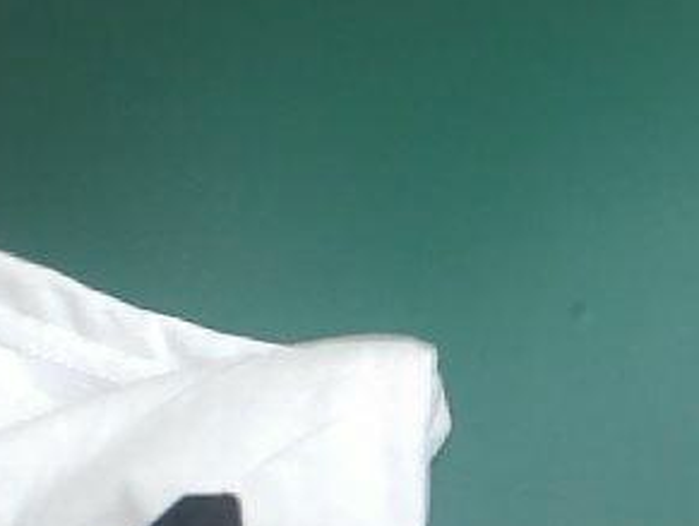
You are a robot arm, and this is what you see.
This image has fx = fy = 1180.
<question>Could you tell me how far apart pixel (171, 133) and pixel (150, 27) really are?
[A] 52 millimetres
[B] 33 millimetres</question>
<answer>[B]</answer>
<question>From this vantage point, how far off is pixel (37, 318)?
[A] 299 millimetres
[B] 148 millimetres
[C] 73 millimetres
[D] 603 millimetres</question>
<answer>[A]</answer>
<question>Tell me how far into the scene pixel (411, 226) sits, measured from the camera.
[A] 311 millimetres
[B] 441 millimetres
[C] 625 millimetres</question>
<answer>[A]</answer>
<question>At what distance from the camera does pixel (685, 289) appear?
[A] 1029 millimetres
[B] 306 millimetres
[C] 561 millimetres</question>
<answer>[B]</answer>
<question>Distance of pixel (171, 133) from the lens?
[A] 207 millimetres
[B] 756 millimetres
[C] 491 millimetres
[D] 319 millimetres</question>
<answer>[D]</answer>
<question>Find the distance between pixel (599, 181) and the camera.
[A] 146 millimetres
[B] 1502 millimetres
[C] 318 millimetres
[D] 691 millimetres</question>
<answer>[C]</answer>
